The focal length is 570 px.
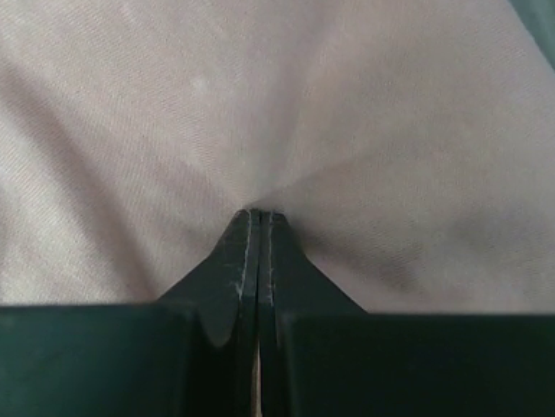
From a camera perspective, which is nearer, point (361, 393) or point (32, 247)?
point (361, 393)

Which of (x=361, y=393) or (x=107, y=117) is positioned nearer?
(x=361, y=393)

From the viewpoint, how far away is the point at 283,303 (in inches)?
3.47

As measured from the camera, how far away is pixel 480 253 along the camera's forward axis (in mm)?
138

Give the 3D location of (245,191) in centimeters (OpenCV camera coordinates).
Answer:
(-0.8, -0.4, 13.6)

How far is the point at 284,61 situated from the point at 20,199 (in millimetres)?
71

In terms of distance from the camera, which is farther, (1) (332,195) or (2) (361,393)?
(1) (332,195)

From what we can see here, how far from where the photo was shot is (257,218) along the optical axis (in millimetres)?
141

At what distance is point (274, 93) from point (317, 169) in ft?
0.069

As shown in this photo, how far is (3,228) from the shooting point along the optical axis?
0.136m

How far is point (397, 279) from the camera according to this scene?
14.1 centimetres

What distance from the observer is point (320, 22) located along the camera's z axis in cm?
12.6

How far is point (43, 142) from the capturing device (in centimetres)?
13.2

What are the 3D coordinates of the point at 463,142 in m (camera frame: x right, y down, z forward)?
(0.044, -0.016, 0.132)

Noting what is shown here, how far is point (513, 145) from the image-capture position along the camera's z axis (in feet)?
0.432

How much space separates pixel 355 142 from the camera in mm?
133

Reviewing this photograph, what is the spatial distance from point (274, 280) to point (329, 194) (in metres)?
0.043

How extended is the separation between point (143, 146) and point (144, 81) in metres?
0.015

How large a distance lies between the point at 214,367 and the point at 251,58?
0.303ft

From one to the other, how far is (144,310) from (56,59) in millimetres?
110

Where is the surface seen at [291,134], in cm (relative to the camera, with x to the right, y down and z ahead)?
(0.3, -1.7, 13.3)
